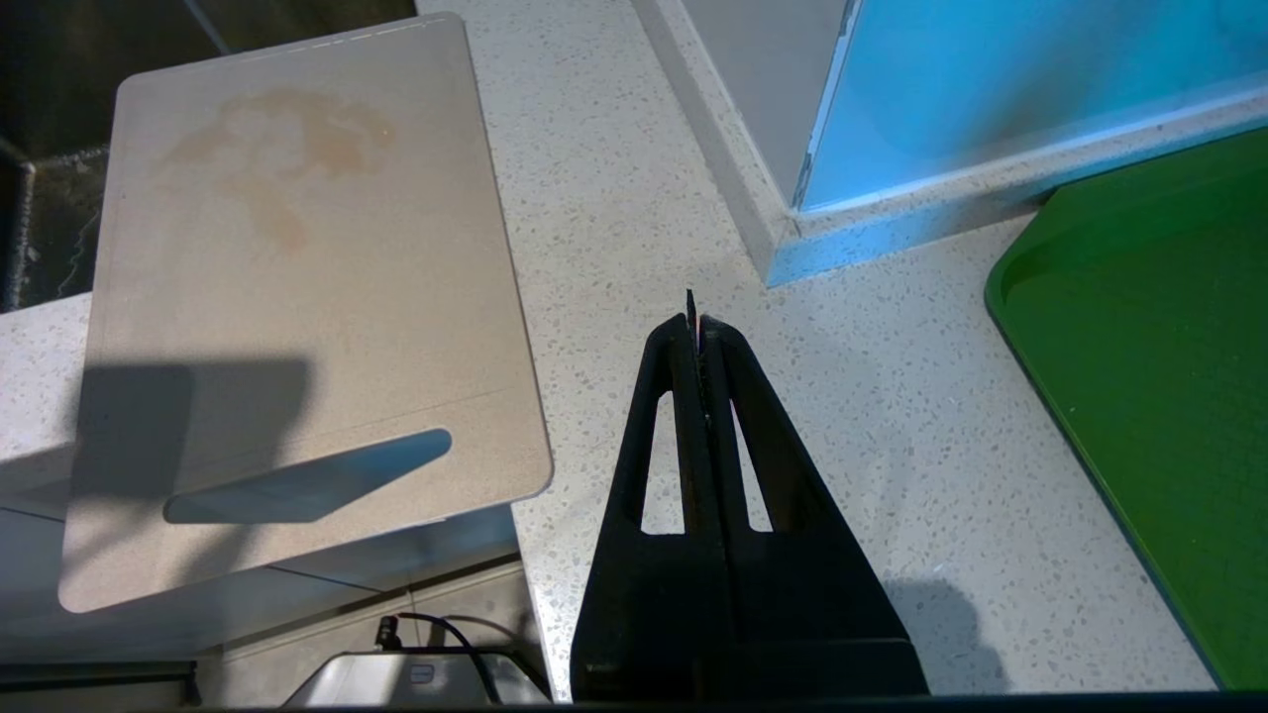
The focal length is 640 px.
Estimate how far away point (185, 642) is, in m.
0.93
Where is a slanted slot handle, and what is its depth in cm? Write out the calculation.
Location: (307, 479)
Opposite edges: (186, 523), (435, 459)
Size in pixels = sqrt((435 - 186)**2 + (523 - 459)**2) = 257 px
True size ~ 13.4 cm
Depth = focal length * true size / size in pixels = 640 * 13.4 / 257 = 33.4 cm
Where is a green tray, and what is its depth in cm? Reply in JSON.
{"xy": [1158, 377], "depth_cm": 34.6}
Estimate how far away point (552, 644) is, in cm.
30.3
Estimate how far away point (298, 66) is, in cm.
46.4
